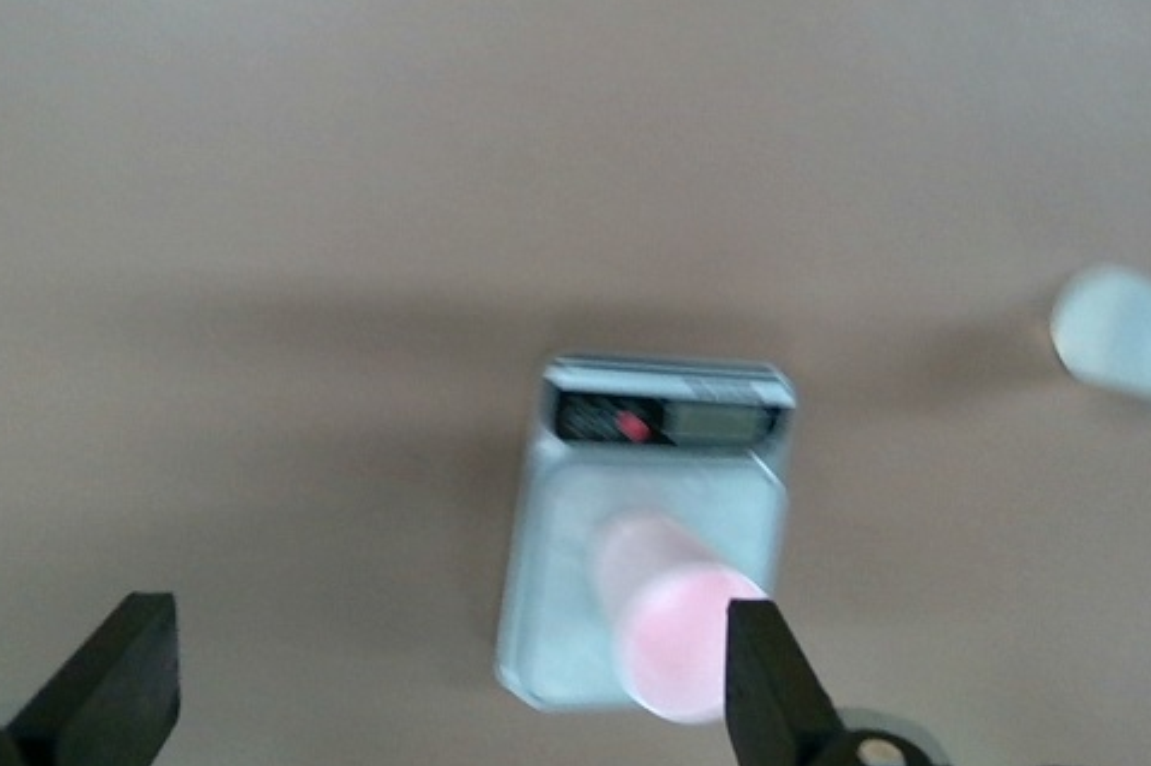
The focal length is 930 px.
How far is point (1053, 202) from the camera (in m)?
0.565
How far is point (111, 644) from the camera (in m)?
0.130
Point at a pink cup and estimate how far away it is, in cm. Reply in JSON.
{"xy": [664, 591], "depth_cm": 42.2}
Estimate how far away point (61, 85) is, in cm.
42.8
